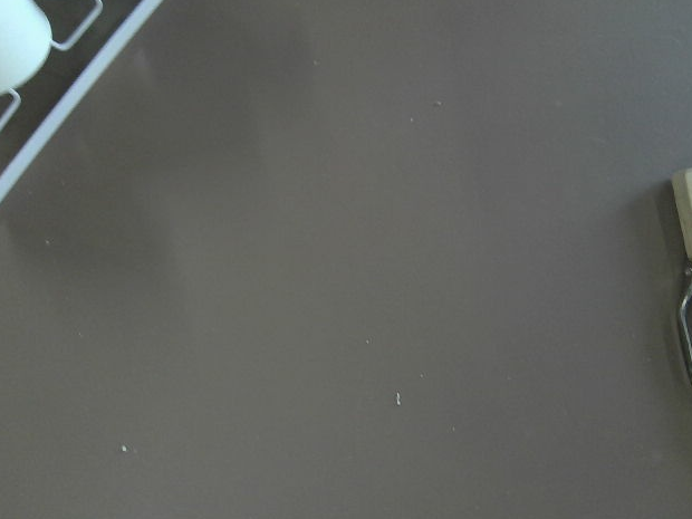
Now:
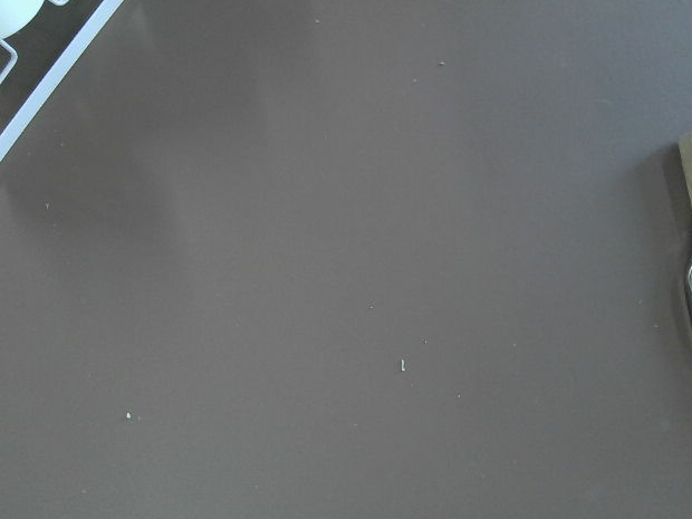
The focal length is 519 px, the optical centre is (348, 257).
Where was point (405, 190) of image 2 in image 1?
[401, 227]
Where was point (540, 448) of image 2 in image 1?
[536, 482]
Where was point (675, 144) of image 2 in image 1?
[669, 181]
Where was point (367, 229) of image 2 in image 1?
[364, 266]
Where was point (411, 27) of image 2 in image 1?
[406, 67]
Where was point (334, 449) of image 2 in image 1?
[332, 484]
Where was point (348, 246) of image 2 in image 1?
[346, 283]
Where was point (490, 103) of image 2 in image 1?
[484, 141]
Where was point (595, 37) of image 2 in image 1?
[587, 76]
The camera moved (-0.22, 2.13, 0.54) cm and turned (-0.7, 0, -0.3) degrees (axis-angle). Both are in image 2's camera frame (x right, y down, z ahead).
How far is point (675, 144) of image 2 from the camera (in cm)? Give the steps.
Same point in image 1: (669, 181)
Lens distortion: small
With the camera's turn undone = (669, 181) rotated by (0.7, 0, 0.3) degrees = (670, 176)
Parallax in y = 176 - 144 = 32 px
Pixels from centre = 176 - 257 = -81 px
Depth = (focal length · move down - pixels from centre · move ahead) / parallax = (519 · 2.13 - (-81) · 0.54) / 32 = (1105.47 - (-43.74)) / 32 = 1149.21 / 32 = 35.9 cm
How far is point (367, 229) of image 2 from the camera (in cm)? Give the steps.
Same point in image 1: (364, 266)
Lens distortion: small
With the camera's turn undone = (364, 266) rotated by (0.7, 0, 0.3) degrees = (364, 260)
Parallax in y = 260 - 229 = 31 px
Pixels from centre = 260 - 257 = 3 px
Depth = (focal length · move down - pixels from centre · move ahead) / parallax = (519 · 2.13 - 3 · 0.54) / 31 = (1105.47 - 1.62) / 31 = 1103.85 / 31 = 35.6 cm
